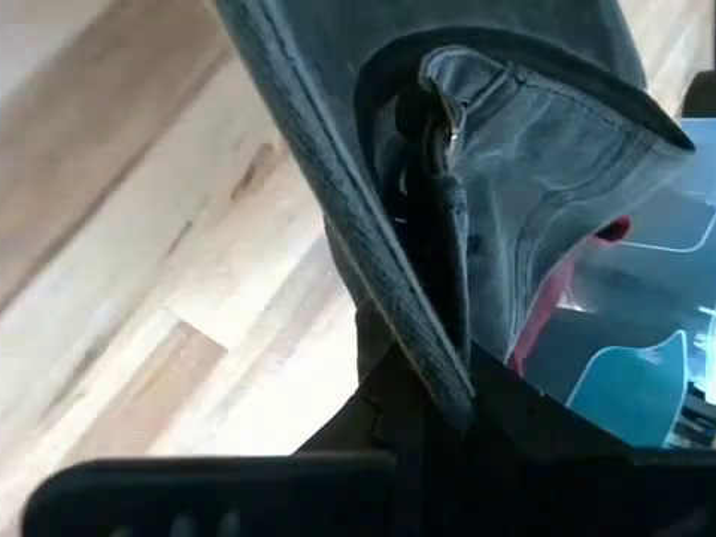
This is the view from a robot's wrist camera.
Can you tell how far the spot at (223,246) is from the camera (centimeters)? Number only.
22.8
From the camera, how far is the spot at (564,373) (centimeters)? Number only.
38.9
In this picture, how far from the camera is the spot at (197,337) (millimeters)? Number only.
233
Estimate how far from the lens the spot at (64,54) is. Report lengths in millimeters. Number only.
169
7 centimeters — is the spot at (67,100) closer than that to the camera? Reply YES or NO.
NO
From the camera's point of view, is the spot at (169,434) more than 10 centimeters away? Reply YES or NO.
YES
